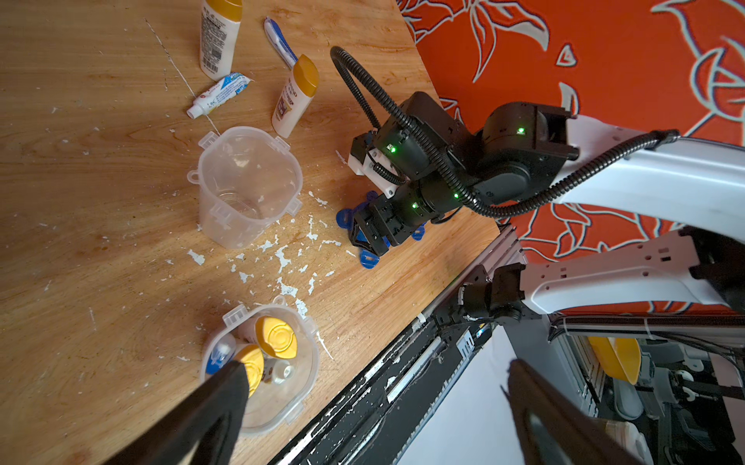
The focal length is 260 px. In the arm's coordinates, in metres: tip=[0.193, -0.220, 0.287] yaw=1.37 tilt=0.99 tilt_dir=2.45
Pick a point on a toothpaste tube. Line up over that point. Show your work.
Toothpaste tube: pixel (234, 83)
Where the gripper would land: (268, 349)
Offset right in the image ≈ -0.064 m
Offset up in the image ≈ 0.310 m
Image right, in the arm's axes = (cos(yaw), sin(yaw)) = (cos(1.37), sin(1.37)) = (0.199, 0.980)
Image up, in the arm's axes = (-sin(yaw), cos(yaw)) = (-0.980, 0.199)
Move = offset right * image right + offset up * image up = -0.064 * (0.199, 0.980) + 0.310 * (-0.980, 0.199) = (-0.317, -0.001) m
Goal = tip + move = (0.193, -0.220) + (-0.317, -0.001) = (-0.124, -0.221) m
Distance to move = sqrt((-0.317)^2 + (-0.001)^2) = 0.317 m
Already lined up (within 0.02 m)? 0.317 >= 0.02, so no
